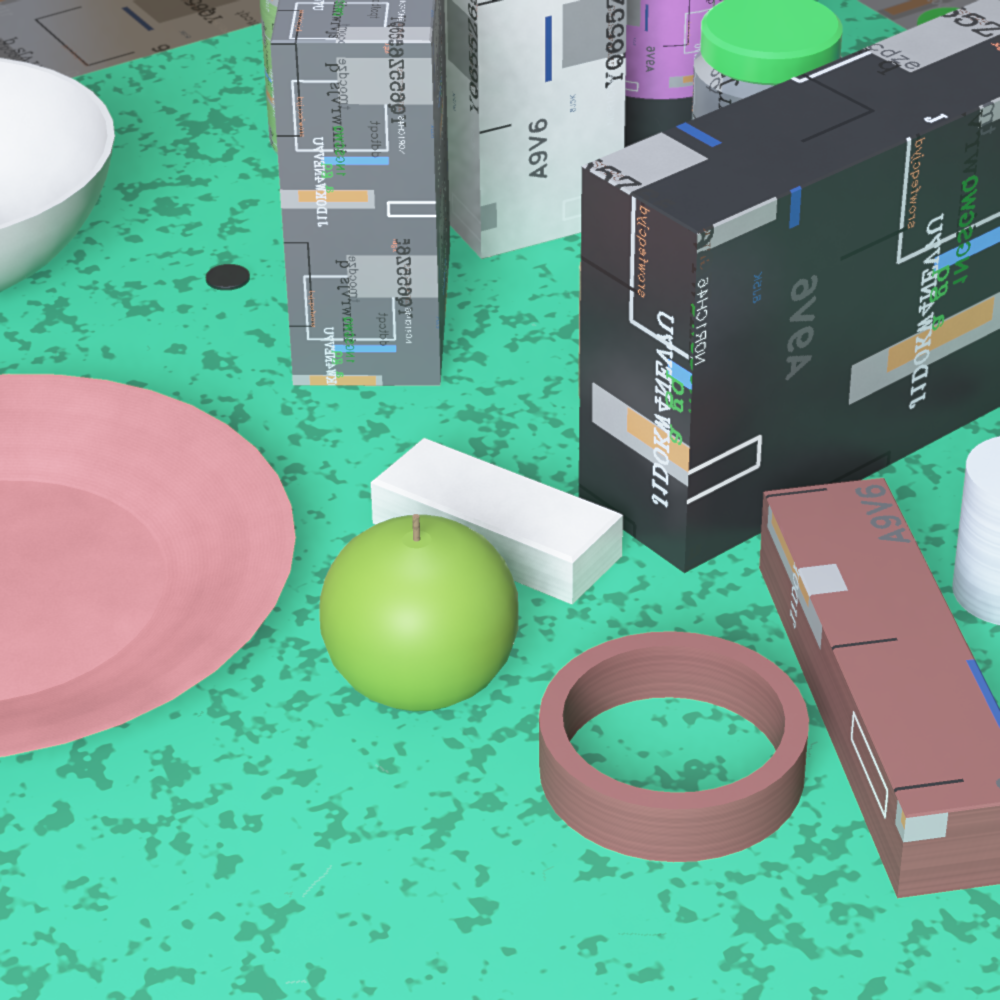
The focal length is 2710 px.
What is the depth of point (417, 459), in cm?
105.3
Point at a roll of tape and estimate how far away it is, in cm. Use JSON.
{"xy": [671, 813], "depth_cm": 89.2}
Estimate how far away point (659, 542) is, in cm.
103.4
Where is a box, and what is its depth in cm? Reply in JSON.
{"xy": [363, 188], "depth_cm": 107.7}
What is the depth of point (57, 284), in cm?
120.1
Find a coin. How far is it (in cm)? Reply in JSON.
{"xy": [227, 277], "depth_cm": 120.0}
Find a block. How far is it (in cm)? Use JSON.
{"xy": [508, 513], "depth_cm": 102.4}
